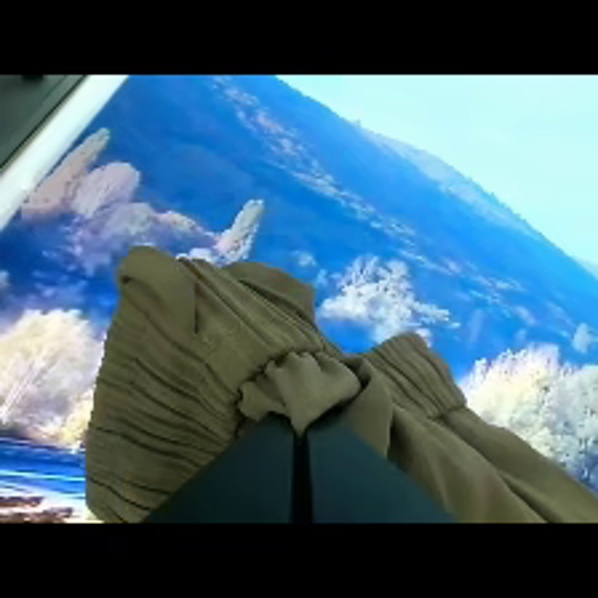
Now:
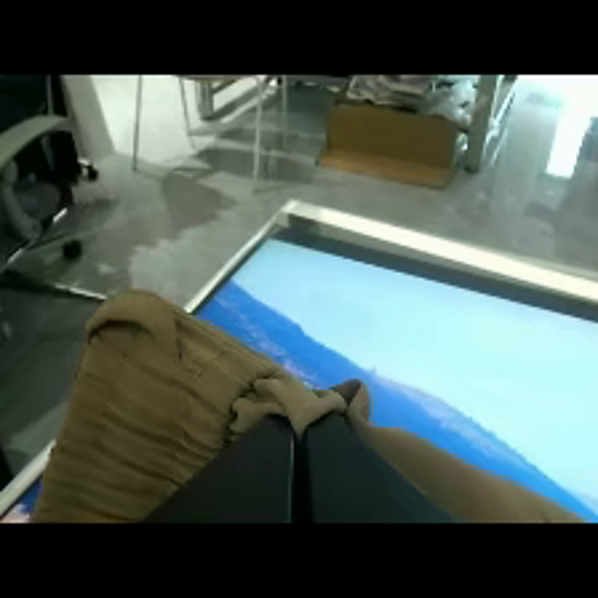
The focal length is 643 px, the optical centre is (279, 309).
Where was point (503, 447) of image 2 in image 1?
[506, 211]
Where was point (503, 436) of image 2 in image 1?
[507, 199]
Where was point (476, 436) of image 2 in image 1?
[476, 199]
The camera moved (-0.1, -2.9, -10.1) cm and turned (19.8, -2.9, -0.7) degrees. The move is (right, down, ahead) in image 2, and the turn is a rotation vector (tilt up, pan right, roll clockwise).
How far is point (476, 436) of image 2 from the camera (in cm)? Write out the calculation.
In image 1: (476, 199)
Lens distortion: small
With the camera's turn undone = (476, 199) rotated by (-19.8, 2.9, 0.7) degrees = (513, 426)
Disparity in x = 513 − 476 = 37 px
Pixels from centre = 513 − 279 = 234 px
Depth = (focal length × move right − pixels from centre × move ahead) / disparity = (643 × (-0.1) − 234 × (-10.1)) / 37 = (-64.3 − (-2363.4)) / 37 = 2299.1 / 37 = 62.1 cm
